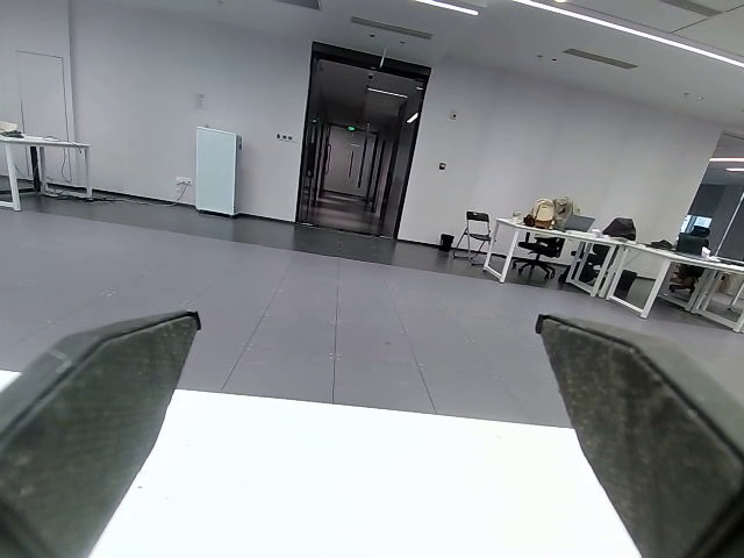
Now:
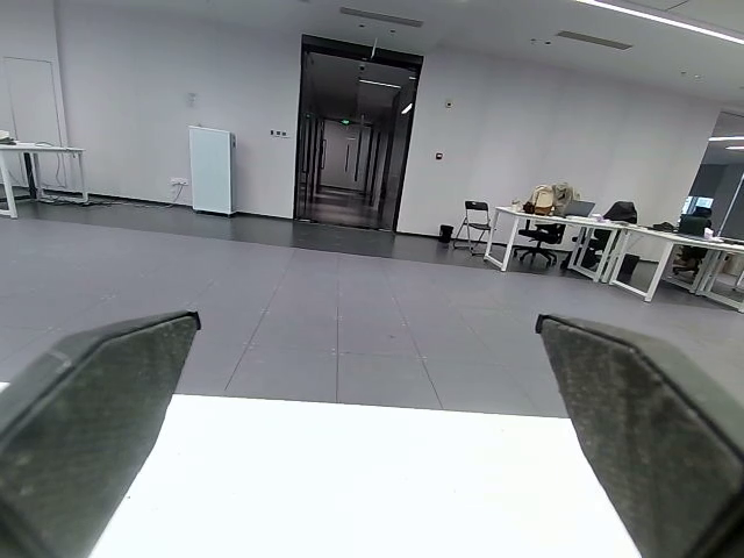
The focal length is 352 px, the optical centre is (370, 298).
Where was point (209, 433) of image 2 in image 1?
[217, 426]
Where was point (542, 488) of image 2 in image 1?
[535, 492]
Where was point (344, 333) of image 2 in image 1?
[342, 337]
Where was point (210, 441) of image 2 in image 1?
[218, 434]
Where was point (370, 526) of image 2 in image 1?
[370, 520]
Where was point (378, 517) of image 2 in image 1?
[378, 513]
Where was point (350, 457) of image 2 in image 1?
[352, 455]
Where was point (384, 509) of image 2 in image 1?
[383, 505]
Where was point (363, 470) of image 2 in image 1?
[364, 467]
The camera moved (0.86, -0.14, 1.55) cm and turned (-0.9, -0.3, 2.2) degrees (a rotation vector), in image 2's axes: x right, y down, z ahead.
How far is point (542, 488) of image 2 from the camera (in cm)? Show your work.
In image 1: (535, 492)
Lens distortion: small
With the camera's turn undone = (535, 492) rotated by (0.9, 0.3, -2.2) degrees = (543, 479)
Disparity in y = 479 - 488 = -9 px, too small to triangulate
Estimated depth ≈ 33.0 cm
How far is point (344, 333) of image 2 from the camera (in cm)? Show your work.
In image 1: (342, 337)
Lens distortion: small
With the camera's turn undone = (342, 337) rotated by (0.9, 0.3, -2.2) degrees = (345, 332)
Disparity in x = 345 - 344 = 1 px, too small to triangulate
Estimated depth ≈ 219.6 cm
